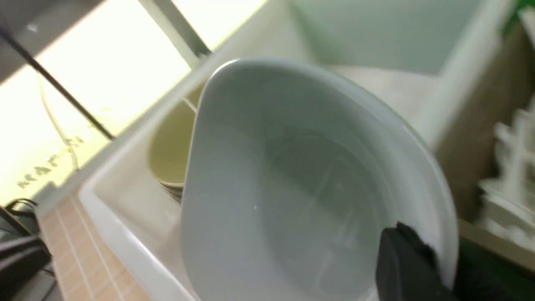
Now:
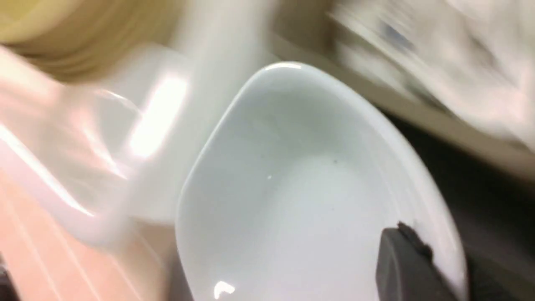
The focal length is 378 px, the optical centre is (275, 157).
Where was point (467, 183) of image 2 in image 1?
out of view
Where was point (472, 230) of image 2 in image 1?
out of view
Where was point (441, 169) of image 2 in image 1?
out of view
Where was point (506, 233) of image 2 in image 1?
out of view
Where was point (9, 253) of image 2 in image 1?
out of view
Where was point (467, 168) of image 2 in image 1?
out of view
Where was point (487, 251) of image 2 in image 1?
out of view
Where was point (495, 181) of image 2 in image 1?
out of view
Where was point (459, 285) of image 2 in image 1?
on the gripper
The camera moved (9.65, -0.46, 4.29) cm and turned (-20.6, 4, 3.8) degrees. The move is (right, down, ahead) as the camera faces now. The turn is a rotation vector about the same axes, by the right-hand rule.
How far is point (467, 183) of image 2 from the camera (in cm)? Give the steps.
In image 1: out of view, so can't triangulate
Depth ≈ 30.5 cm
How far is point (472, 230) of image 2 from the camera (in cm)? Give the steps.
In image 1: out of view, so can't triangulate
Depth ≈ 29.5 cm
